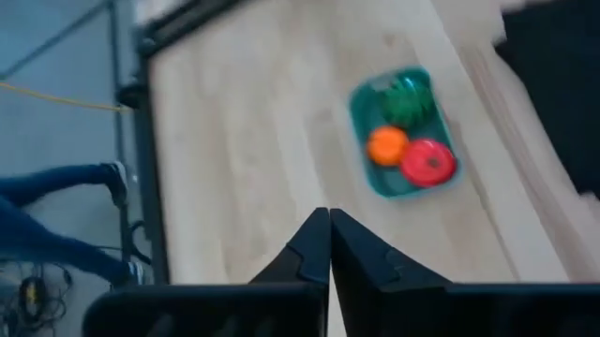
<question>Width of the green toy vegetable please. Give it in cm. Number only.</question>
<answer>5.6</answer>
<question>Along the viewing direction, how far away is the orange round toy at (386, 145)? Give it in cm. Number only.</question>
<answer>37.1</answer>
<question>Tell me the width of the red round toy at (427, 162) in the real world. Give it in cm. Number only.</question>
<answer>5.4</answer>
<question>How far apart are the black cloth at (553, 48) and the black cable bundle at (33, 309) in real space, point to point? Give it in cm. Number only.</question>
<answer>246.7</answer>
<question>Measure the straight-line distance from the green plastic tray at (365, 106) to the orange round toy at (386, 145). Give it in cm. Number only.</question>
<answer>6.1</answer>
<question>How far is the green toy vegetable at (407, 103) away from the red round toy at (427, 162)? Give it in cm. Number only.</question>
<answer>7.4</answer>
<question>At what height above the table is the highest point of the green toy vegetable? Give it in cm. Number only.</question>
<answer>5.3</answer>
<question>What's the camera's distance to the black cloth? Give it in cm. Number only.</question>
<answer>33.2</answer>
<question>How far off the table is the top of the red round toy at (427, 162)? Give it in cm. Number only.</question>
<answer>5.4</answer>
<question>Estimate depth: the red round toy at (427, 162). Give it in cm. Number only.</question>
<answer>33.1</answer>
